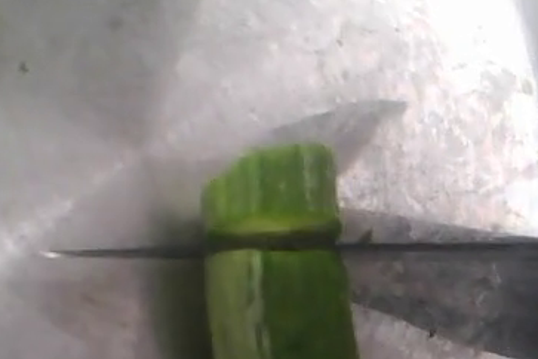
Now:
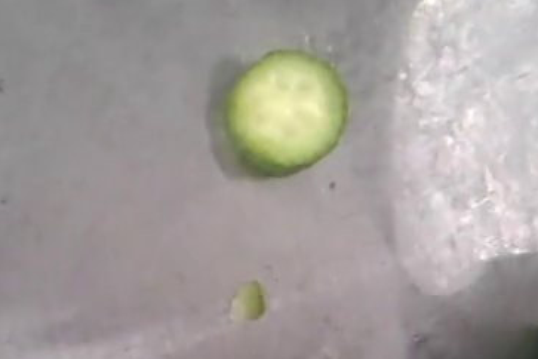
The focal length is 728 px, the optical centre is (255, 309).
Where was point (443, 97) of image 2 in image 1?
out of view
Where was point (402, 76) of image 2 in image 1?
out of view
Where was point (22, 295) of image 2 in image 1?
out of view
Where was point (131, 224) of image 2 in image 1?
out of view
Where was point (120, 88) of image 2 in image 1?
out of view
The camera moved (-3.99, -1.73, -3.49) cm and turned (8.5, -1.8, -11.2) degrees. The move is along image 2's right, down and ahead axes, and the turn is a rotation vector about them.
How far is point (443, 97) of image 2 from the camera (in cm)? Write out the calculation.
In image 1: out of view, so can't triangulate
Depth by eye ≈ 17.8 cm
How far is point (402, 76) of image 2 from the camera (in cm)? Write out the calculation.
In image 1: out of view, so can't triangulate
Depth by eye ≈ 17.3 cm
